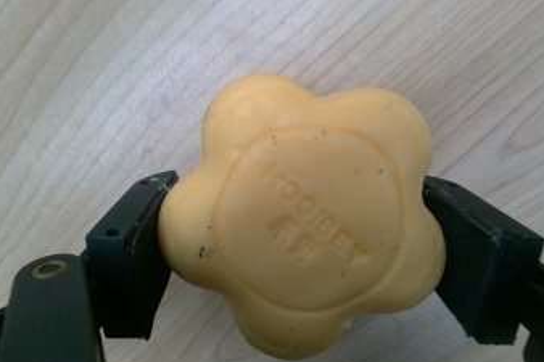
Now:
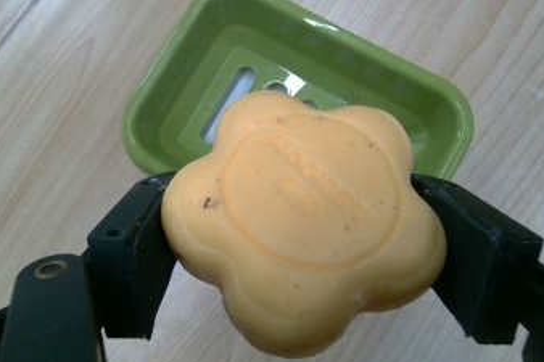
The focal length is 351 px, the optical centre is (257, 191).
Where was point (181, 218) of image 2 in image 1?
moved
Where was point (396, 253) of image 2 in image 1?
moved
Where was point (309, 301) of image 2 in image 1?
moved
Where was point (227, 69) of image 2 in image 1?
out of view
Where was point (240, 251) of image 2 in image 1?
moved
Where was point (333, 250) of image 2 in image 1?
moved
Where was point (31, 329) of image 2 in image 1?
on the gripper
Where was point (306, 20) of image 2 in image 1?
out of view
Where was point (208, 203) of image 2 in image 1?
moved
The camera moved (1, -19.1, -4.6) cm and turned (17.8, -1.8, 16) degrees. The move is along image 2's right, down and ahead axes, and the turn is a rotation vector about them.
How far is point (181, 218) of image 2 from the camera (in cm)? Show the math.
Same point in image 1: it moved, so can't triangulate
Estimated depth ≈ 7.4 cm
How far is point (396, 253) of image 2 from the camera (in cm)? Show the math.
Same point in image 1: it moved, so can't triangulate
Estimated depth ≈ 7.0 cm
